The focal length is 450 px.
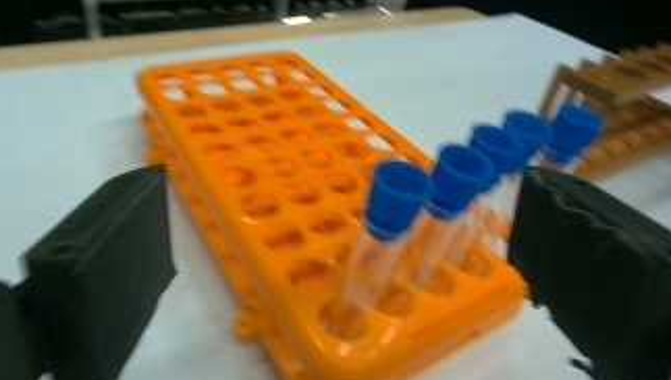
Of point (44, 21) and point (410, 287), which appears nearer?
point (410, 287)

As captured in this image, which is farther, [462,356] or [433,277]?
[462,356]

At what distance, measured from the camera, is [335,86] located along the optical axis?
0.311 meters

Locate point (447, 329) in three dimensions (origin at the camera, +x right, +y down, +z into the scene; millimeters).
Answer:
(41, 52, 174)

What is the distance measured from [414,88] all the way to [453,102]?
0.040m

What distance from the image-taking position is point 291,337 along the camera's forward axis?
0.530 ft

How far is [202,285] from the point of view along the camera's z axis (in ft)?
0.734

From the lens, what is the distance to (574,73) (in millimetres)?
296

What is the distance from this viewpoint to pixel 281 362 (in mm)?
177

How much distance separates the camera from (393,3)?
275.7 centimetres

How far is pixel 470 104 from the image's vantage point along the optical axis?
43.2 cm

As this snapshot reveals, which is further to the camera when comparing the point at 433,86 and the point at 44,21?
the point at 44,21

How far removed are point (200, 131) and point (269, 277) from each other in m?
0.112

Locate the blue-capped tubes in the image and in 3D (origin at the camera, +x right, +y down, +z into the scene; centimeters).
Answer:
(439, 208), at (3.0, 0.5, 13.6)

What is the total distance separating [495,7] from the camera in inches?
53.21

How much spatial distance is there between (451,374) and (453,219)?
106mm

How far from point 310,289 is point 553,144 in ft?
0.344

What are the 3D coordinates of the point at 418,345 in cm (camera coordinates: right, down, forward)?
(2.9, 5.6, 16.6)
